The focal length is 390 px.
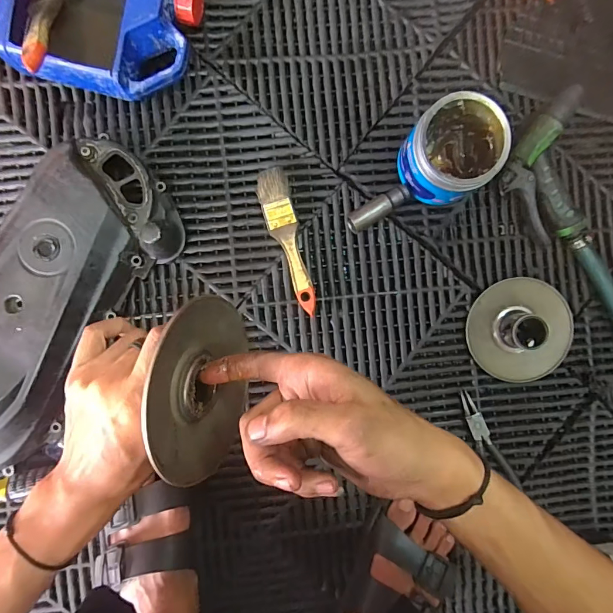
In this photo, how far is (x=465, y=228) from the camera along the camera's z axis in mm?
494

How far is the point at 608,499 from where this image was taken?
1.654 ft

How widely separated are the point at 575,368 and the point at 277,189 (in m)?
0.43

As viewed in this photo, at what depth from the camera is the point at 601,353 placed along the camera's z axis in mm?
497

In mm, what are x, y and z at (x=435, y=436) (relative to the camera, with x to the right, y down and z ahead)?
(76, 77, 233)

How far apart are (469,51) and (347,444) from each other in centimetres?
51.9

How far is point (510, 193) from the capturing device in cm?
49.5

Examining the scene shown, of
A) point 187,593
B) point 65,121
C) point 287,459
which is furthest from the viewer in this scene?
point 65,121

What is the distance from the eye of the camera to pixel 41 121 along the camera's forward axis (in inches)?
18.38

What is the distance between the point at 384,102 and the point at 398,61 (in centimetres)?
5.3

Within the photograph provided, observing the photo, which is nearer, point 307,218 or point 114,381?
point 114,381

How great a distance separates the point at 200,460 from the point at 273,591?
321 mm

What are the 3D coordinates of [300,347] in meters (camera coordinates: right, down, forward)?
(-0.008, 0.051, 0.483)

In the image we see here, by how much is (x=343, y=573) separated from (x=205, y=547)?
174 mm

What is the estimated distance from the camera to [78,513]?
25.3cm

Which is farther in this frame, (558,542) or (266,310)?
(266,310)

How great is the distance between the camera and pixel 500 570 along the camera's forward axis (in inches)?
9.98

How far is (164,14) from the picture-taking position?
16.56 inches

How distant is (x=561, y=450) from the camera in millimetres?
497

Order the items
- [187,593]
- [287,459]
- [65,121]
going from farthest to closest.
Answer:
[65,121]
[187,593]
[287,459]

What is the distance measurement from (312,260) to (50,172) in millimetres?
293

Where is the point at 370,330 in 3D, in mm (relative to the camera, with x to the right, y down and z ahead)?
(80, 29, 488)

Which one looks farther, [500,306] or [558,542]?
[500,306]
